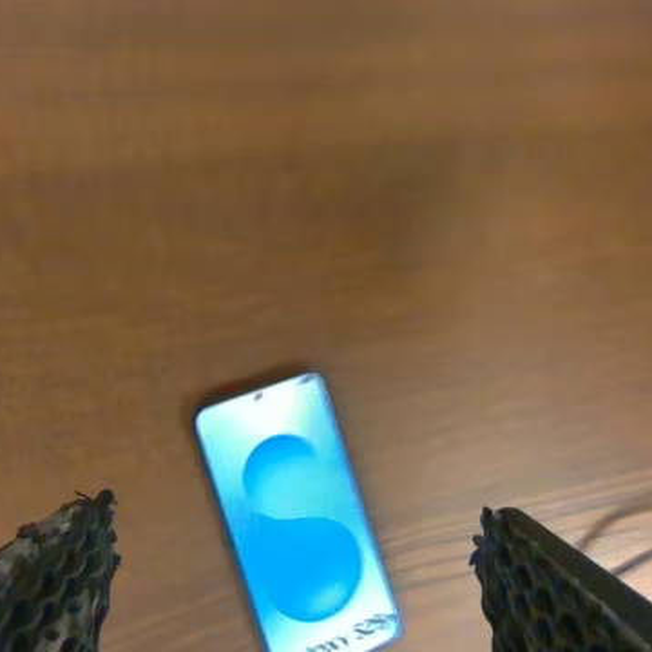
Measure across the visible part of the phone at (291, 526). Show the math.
True size ≈ 7.3 cm
Edges: (234, 545), (361, 504)
Size in the image = √((361 − 234)² + (545 − 504)²) = 133 px
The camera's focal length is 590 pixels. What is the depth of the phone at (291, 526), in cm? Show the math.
Depth = focal length × true size / size in the image = 590 × 7.3 / 133 = 32.4 cm
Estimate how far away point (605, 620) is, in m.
0.062
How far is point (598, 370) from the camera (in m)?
0.390
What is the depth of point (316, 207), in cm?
34.8
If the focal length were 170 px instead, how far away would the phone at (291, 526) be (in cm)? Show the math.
Depth = focal length × true size / size in the image = 170 × 7.3 / 133 = 9.3 cm
